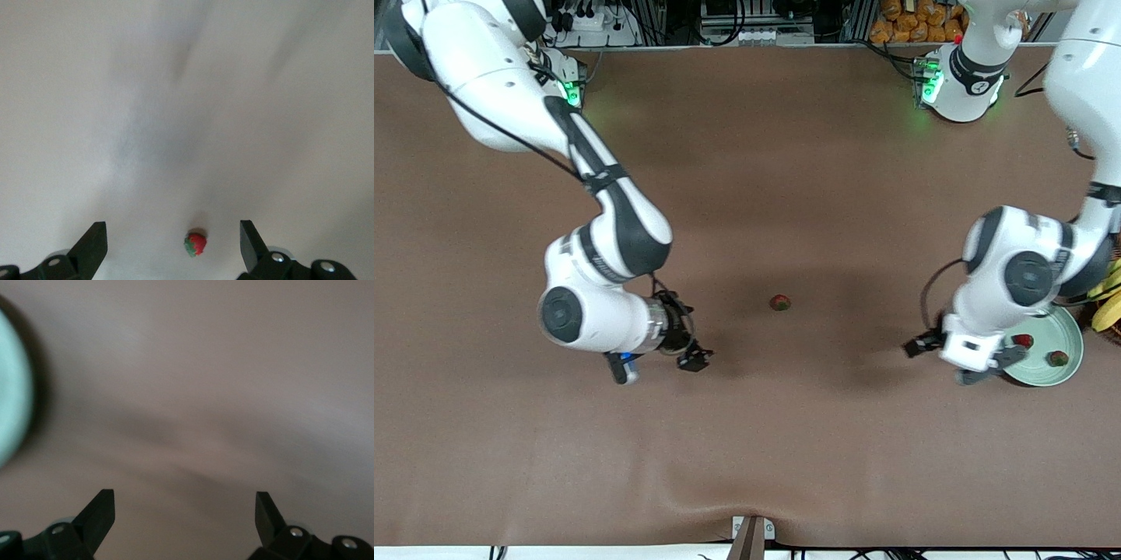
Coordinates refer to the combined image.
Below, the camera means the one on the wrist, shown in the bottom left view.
Your fingertips get to the plate at <11, 386> if you move the hand 0.167 meters left, 0.082 meters up and 0.067 meters forward.
